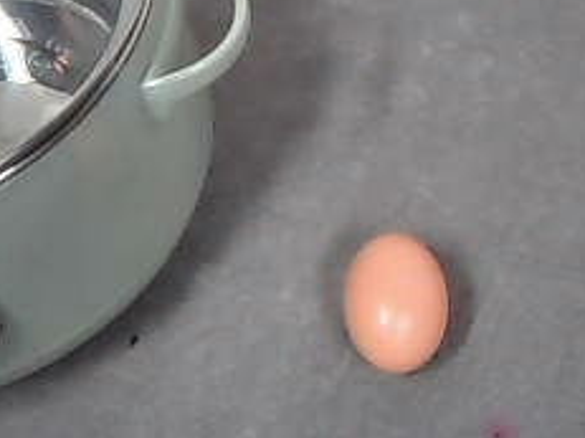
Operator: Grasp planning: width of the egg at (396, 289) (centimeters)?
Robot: 4.1 centimeters
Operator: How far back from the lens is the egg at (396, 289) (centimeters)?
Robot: It's roughly 45.1 centimeters from the lens.
